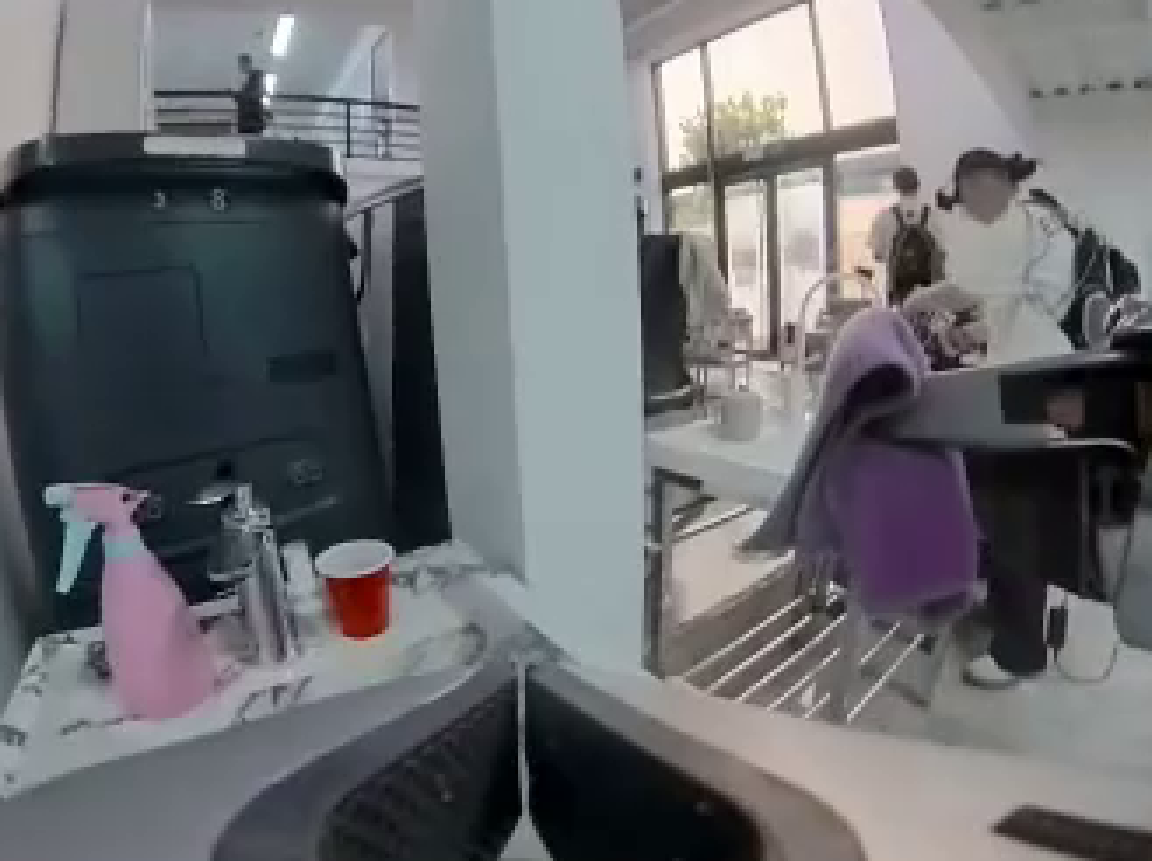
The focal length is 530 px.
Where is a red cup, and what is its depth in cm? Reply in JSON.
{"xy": [351, 582], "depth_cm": 44.3}
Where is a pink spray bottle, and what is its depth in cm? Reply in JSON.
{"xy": [145, 621], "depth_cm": 33.4}
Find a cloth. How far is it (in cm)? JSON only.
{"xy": [912, 477], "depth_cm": 18.2}
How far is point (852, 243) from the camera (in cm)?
448.1
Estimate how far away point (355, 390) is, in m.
0.827
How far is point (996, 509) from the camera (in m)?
0.170
